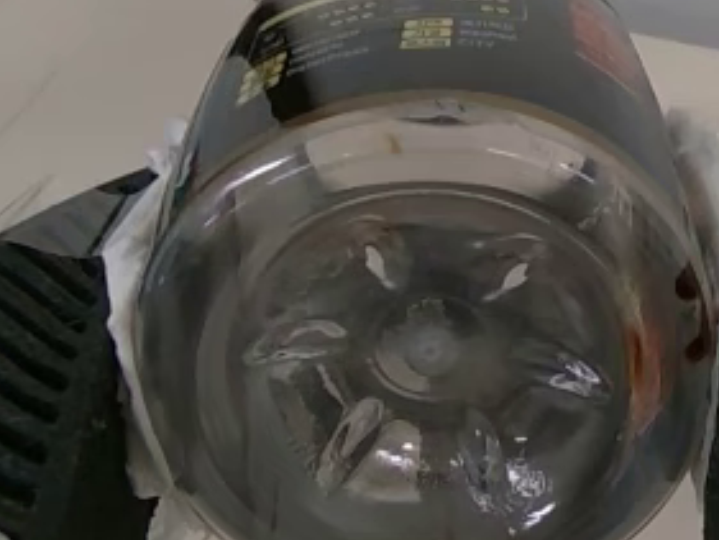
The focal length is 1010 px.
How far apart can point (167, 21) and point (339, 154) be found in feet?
1.329

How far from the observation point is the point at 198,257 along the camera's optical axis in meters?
0.094

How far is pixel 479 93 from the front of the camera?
0.089 meters

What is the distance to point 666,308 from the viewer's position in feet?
0.299

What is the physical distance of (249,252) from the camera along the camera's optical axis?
0.094m

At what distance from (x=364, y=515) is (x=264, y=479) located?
0.010 m

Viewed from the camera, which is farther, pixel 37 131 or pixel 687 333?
pixel 37 131

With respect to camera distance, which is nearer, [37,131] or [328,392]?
[328,392]

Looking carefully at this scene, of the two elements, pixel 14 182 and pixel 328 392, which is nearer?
pixel 328 392

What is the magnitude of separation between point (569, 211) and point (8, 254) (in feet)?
0.174

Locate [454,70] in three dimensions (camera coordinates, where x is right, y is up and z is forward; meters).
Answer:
(0.009, 0.019, 0.093)

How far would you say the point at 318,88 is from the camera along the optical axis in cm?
9.4

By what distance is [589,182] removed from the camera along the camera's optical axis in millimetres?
88

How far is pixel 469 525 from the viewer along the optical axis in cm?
10.1

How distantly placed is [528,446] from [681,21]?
0.367 metres

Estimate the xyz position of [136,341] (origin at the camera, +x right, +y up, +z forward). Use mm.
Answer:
(-20, -6, 95)

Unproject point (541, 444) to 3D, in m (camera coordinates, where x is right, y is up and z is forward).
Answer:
(0.018, -0.017, 0.098)

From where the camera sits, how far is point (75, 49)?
471 millimetres

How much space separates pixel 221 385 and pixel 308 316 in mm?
10

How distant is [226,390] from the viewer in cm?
9.8
